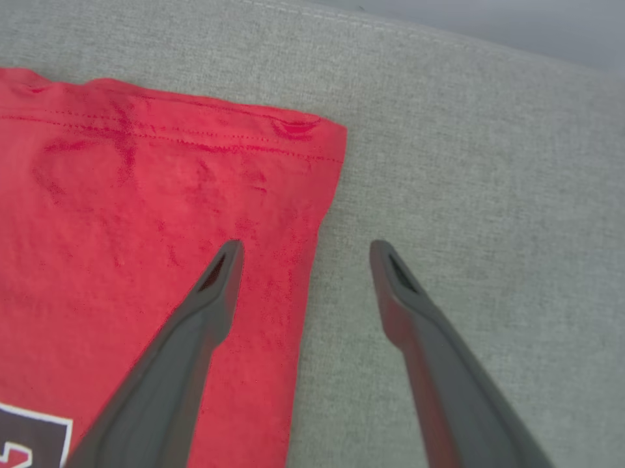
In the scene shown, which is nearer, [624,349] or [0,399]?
[0,399]

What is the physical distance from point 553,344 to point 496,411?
15.6cm

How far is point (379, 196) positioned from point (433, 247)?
3.8 centimetres

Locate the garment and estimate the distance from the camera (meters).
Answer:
(81, 214), 0.145 meters

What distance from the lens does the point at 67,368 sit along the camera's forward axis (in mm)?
144

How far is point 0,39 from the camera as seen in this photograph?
5.67 inches

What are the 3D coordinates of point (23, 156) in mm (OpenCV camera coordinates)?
(-138, -37, 143)

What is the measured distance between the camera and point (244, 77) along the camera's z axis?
159 millimetres

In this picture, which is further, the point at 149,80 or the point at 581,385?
the point at 581,385

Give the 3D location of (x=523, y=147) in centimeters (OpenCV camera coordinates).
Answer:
(11.6, -4.8, 17.7)

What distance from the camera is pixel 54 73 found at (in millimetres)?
146

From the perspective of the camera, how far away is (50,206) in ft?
0.471

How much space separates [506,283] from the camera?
0.564ft

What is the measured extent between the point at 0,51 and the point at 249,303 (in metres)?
0.176

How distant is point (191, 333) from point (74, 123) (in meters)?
0.132

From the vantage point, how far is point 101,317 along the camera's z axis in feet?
0.477

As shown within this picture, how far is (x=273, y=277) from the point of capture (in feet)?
0.512

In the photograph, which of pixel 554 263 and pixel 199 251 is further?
pixel 554 263
